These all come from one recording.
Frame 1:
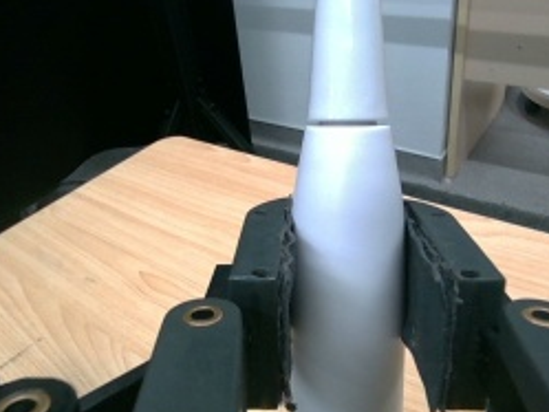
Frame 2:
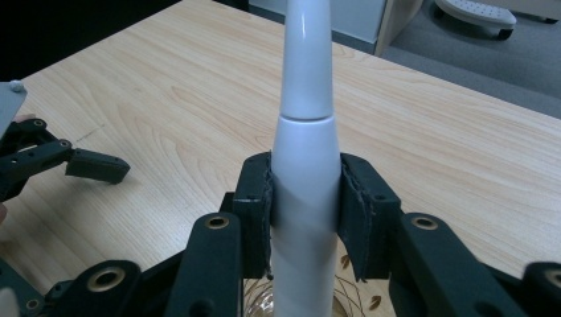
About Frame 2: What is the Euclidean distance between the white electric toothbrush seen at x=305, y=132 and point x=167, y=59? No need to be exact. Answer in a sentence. In the real scene, the white electric toothbrush seen at x=305, y=132 and point x=167, y=59 are separated by 0.3 m, point to point.
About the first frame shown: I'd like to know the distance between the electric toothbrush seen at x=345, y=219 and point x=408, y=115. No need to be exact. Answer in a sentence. The distance separating the electric toothbrush seen at x=345, y=219 and point x=408, y=115 is roughly 1.4 m.
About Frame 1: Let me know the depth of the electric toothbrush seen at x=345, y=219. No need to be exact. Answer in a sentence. The photo places the electric toothbrush seen at x=345, y=219 at a depth of 0.1 m.
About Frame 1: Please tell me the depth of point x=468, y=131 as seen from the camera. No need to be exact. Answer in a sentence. From the lens, point x=468, y=131 is about 1.5 m away.
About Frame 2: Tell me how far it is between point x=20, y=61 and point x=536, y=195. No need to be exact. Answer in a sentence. The actual distance between point x=20, y=61 and point x=536, y=195 is close to 1.3 m.
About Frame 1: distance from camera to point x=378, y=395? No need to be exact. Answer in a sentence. From the lens, point x=378, y=395 is about 0.1 m away.
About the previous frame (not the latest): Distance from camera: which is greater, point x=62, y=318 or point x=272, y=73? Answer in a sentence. Given point x=62, y=318 and point x=272, y=73, the farther one from the lens is point x=272, y=73.
